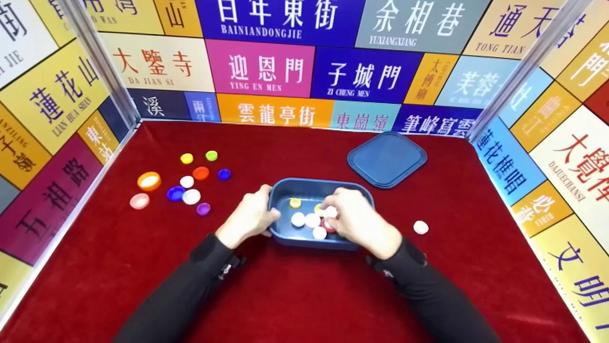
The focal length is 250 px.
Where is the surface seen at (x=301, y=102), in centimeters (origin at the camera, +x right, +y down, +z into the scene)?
(1.1, -24.5, 84.4)

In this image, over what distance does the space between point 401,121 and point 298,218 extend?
559 mm

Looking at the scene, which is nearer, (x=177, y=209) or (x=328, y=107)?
(x=177, y=209)

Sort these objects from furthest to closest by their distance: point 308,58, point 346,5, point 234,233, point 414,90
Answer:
1. point 414,90
2. point 308,58
3. point 346,5
4. point 234,233

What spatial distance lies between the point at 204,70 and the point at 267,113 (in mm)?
234

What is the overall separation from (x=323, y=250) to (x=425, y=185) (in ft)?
1.205

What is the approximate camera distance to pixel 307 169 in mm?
745

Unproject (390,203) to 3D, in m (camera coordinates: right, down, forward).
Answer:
(0.245, 0.073, 0.668)

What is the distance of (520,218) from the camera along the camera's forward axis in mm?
736

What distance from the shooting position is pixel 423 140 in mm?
845

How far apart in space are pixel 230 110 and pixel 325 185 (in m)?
0.450

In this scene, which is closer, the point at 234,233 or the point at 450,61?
the point at 234,233

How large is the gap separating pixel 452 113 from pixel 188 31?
2.881 feet

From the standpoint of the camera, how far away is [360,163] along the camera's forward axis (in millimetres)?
757

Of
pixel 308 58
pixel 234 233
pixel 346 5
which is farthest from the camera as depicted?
pixel 308 58

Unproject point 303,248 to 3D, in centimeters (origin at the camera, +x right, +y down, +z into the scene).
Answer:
(1.1, 16.7, 57.2)

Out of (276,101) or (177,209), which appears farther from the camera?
(276,101)

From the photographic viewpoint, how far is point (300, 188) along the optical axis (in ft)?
2.183

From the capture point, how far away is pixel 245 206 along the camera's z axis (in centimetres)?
50.9

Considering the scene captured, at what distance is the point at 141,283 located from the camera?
1.682ft

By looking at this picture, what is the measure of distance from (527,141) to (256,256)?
2.703 ft

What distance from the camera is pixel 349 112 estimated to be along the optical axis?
87.2 centimetres

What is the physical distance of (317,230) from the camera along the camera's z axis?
59.4 cm
